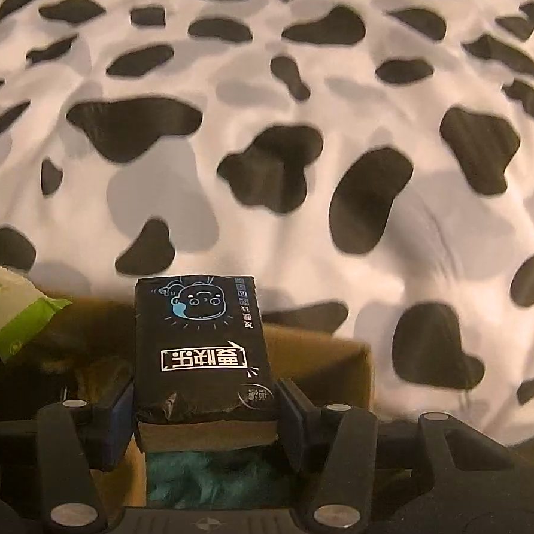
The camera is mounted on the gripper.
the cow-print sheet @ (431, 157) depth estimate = 269 mm
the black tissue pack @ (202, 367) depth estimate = 136 mm
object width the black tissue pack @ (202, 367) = 41 mm
